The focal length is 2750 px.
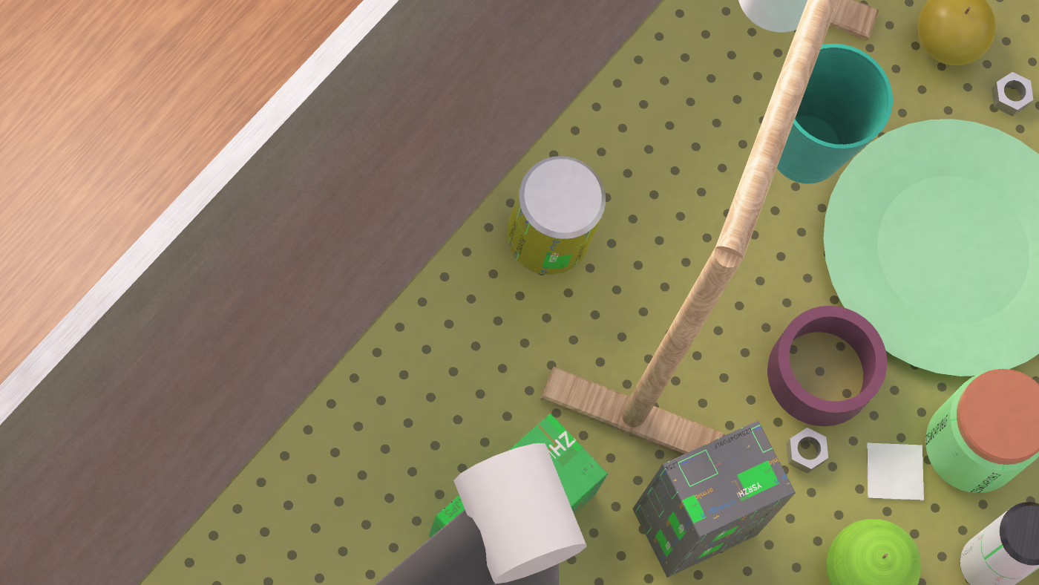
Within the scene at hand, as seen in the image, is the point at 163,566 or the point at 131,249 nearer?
the point at 131,249

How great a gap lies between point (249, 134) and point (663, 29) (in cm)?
56.3

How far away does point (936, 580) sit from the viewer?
2372 mm

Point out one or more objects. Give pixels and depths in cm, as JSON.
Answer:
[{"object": "can", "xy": [555, 214], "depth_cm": 231.5}, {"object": "box", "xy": [712, 498], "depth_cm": 220.0}]

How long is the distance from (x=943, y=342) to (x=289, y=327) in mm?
649

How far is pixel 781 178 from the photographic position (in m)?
2.466

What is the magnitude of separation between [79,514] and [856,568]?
68.9 centimetres

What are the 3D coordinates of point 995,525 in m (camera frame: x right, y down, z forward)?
(0.394, 0.193, 2.274)

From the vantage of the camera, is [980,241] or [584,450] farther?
[980,241]

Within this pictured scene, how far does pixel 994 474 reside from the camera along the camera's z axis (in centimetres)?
232.5

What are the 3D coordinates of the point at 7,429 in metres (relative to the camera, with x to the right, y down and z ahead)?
(-0.373, 0.100, 2.000)

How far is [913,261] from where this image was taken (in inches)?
96.52

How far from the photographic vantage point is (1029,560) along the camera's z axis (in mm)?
2247

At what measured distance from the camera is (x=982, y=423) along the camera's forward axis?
2302mm

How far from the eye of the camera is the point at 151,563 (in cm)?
296.2

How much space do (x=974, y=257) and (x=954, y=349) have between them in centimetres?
9.2

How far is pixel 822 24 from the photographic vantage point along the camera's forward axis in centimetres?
198.8
